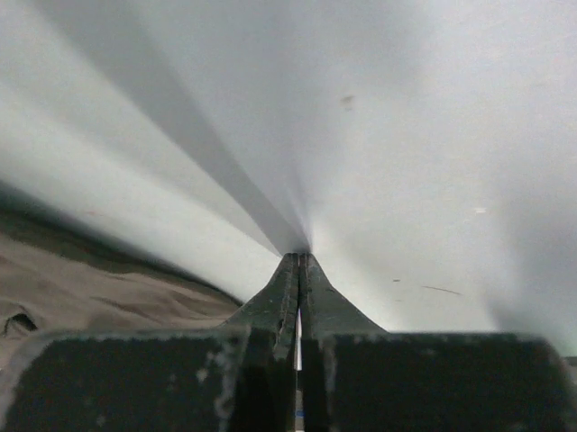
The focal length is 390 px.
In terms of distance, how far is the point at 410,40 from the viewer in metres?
0.080

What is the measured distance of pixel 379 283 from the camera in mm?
158

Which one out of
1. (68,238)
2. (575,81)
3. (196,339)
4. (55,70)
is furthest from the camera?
(68,238)

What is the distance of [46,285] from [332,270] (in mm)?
143

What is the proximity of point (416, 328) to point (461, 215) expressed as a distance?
8.5 cm

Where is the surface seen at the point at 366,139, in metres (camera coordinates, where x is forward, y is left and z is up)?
(0.102, -0.021, 0.020)

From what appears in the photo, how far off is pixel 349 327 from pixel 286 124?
0.054 m

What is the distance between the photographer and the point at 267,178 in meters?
0.121

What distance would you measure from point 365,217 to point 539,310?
89 mm

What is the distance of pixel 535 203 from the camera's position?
10.9 centimetres

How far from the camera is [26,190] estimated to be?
0.493 feet

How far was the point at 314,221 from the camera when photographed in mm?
133

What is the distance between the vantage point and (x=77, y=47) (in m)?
0.097

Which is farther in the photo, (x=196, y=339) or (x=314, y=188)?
(x=314, y=188)

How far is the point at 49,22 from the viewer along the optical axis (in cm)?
9.3

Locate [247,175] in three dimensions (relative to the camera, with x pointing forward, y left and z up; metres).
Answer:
(0.121, 0.013, 0.013)

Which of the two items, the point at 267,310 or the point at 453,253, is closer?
the point at 267,310

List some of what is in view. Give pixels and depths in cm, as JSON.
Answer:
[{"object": "brown fabric", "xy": [24, 271], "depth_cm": 18.6}]
